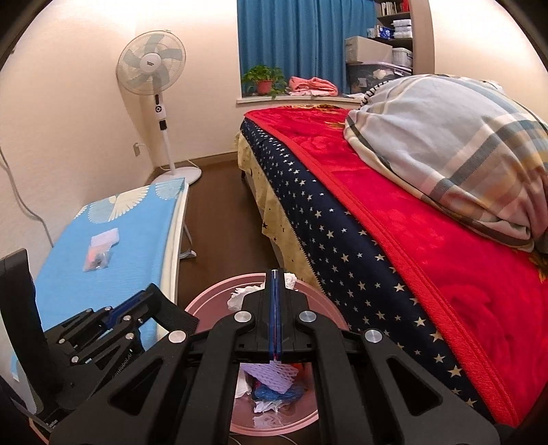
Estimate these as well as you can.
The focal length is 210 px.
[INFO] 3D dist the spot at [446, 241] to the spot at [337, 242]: 13.6 centimeters
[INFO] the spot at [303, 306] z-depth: 9.0 centimeters
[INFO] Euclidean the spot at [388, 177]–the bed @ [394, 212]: 8.5 centimeters
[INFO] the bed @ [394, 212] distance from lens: 22.9 centimeters
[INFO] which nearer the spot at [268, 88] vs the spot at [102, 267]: The spot at [102, 267]
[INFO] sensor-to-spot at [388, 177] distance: 28.4 centimeters
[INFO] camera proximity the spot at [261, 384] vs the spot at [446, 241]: The spot at [446, 241]
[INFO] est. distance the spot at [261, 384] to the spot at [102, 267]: 41.7 centimeters
